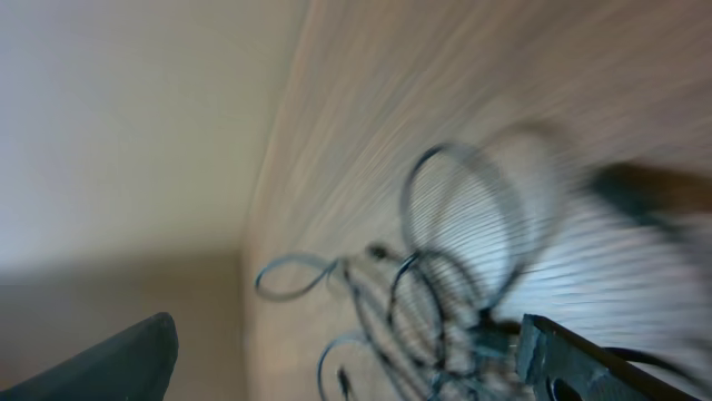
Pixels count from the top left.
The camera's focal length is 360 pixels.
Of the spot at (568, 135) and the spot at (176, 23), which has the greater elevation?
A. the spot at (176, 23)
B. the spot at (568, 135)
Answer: A. the spot at (176, 23)
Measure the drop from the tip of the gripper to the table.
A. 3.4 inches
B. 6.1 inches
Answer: A. 3.4 inches
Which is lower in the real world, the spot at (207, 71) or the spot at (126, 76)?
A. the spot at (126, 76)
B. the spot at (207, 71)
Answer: B. the spot at (207, 71)
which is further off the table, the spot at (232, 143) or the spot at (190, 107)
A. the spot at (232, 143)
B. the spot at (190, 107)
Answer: B. the spot at (190, 107)
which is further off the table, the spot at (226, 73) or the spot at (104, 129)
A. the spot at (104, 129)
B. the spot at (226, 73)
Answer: A. the spot at (104, 129)
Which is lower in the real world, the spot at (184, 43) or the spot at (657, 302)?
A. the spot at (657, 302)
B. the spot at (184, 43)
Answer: A. the spot at (657, 302)
